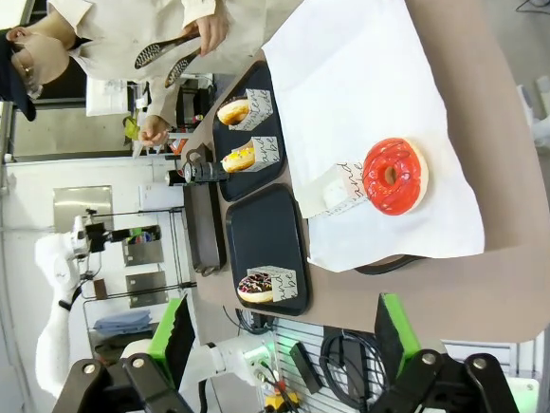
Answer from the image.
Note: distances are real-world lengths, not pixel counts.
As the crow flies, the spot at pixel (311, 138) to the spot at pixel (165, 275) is 446 cm.
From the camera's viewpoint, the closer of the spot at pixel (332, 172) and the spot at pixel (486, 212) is the spot at pixel (486, 212).
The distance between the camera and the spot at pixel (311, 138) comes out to 53 cm.
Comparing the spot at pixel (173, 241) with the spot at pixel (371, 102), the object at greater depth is the spot at pixel (173, 241).
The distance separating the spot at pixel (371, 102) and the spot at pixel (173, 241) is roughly 458 cm.
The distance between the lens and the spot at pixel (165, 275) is 456 cm.
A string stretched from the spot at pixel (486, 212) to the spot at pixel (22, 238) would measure 507 cm.
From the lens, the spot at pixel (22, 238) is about 378 cm away.
